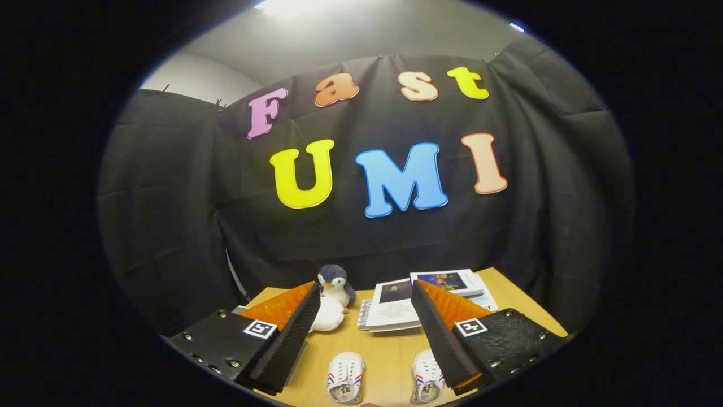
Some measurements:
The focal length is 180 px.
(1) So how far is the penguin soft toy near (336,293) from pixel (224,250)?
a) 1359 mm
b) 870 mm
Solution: b)
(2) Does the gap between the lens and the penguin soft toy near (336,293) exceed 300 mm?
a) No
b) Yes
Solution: b)
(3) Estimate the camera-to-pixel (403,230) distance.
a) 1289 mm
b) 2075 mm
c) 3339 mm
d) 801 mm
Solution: d)
